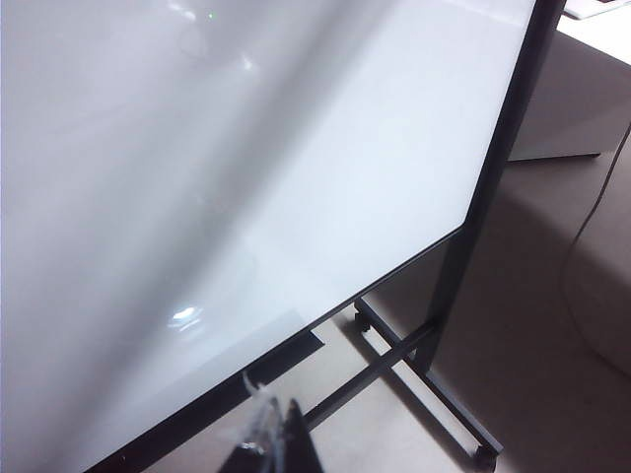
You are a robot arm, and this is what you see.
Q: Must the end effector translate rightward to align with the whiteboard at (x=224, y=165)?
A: No
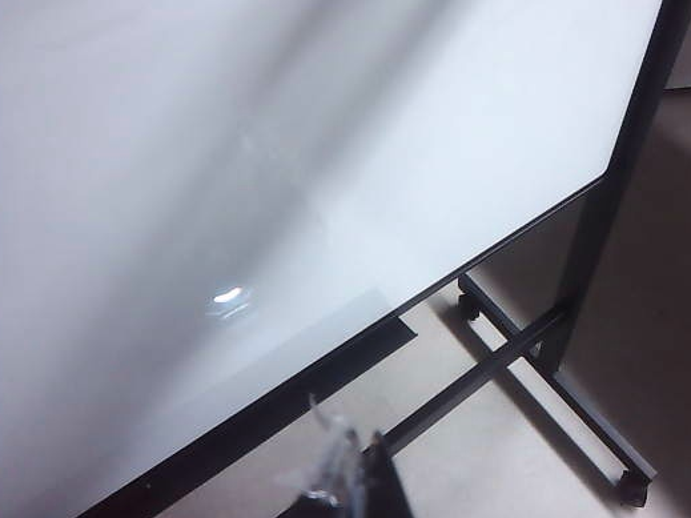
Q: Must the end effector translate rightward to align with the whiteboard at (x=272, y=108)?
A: No
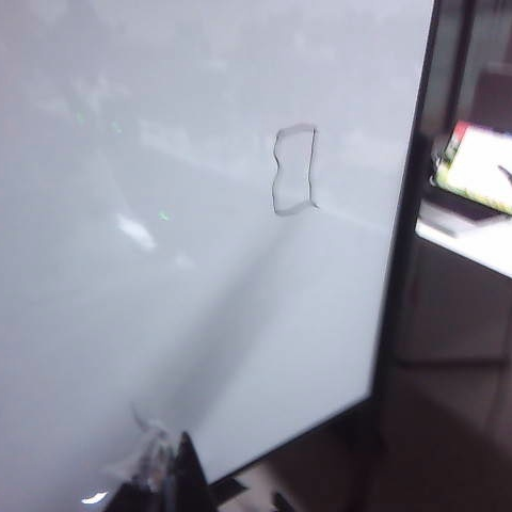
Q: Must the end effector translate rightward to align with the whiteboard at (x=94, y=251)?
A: No
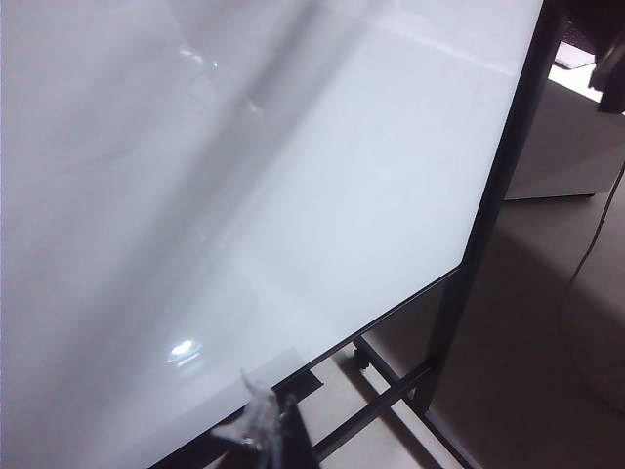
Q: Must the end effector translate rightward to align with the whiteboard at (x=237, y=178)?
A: No
